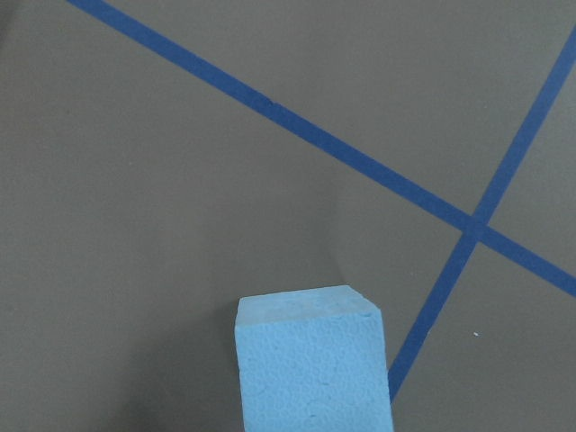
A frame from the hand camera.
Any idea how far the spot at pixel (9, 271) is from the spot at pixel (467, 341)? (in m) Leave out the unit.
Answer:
0.244
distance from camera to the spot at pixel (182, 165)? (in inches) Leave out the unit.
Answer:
8.6
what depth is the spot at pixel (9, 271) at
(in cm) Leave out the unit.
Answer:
21.3
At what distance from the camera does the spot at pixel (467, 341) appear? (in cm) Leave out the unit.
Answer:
22.7
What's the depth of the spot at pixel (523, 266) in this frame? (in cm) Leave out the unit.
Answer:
23.0
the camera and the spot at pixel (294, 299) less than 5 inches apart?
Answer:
No
